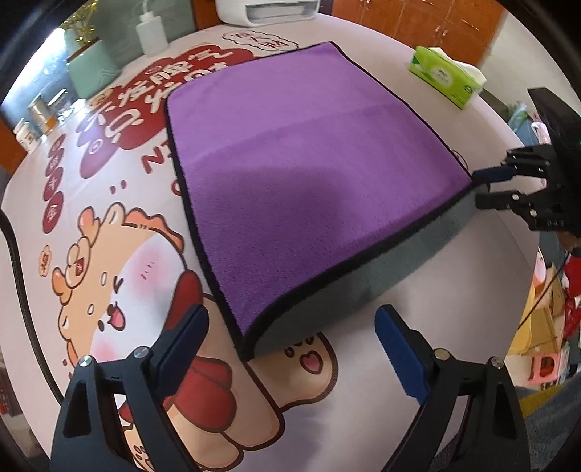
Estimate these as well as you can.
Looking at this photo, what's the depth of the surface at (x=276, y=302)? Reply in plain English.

I'd say 11.5 cm.

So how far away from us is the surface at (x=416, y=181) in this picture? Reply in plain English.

That's 18.1 cm.

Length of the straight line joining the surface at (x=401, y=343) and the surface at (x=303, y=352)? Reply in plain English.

Straight line: 7.5 cm.

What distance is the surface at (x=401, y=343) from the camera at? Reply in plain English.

I'd estimate 7.8 cm.

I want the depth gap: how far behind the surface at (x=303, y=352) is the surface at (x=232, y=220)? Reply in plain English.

The gap is 2.5 cm.

